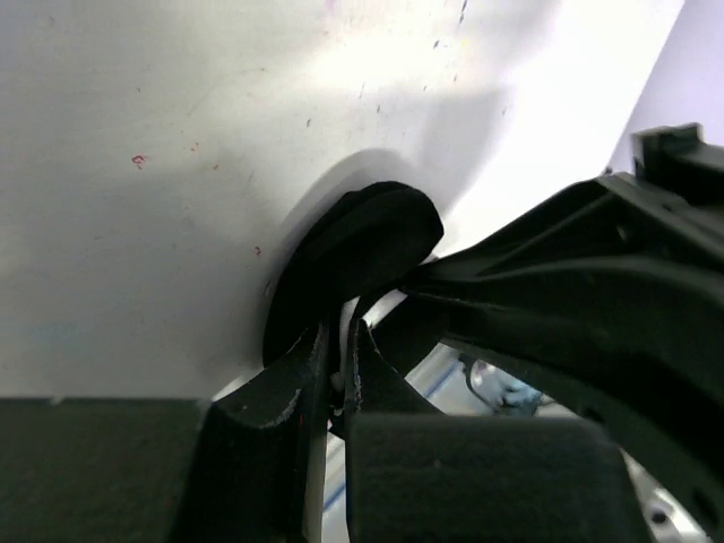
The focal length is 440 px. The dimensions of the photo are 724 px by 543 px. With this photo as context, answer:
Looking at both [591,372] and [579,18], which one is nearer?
[591,372]

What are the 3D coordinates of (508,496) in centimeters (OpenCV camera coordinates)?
(1.0, 1.5, 2.9)

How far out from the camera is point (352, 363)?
0.101 meters

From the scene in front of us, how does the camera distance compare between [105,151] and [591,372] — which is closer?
[105,151]

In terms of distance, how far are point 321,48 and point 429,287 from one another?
8.5cm

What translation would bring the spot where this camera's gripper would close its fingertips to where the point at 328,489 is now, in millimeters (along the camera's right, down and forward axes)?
(-12, 106, 105)

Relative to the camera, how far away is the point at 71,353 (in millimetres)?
90

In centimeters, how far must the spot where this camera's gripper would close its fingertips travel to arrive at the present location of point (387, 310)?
2.0

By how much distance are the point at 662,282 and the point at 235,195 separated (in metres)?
0.092

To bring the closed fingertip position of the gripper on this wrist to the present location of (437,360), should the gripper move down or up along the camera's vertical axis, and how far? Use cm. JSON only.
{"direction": "down", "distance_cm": 4.5}

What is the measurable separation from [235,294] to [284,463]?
2.63 inches

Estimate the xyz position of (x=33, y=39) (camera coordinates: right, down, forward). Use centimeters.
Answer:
(-4.6, -3.3, 6.2)

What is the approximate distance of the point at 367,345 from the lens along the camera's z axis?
4.44 inches

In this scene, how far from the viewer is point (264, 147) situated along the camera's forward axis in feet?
0.344

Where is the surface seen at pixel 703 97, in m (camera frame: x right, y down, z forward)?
(0.384, -0.198, 0.490)

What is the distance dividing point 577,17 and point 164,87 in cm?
23.1

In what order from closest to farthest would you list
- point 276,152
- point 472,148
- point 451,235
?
point 276,152 < point 472,148 < point 451,235

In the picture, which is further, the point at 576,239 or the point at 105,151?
the point at 576,239

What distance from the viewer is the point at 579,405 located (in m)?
0.123

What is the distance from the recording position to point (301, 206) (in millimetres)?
126

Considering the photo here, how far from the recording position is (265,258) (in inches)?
4.88

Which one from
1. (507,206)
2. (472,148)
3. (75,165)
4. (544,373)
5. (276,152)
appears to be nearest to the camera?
(75,165)

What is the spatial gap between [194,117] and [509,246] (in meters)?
0.116

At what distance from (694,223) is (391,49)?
0.088 m

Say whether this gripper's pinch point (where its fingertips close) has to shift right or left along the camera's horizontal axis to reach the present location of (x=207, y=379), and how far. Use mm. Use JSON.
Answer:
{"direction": "left", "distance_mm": 39}

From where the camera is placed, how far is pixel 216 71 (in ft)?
0.283

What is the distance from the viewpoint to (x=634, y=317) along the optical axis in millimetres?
93
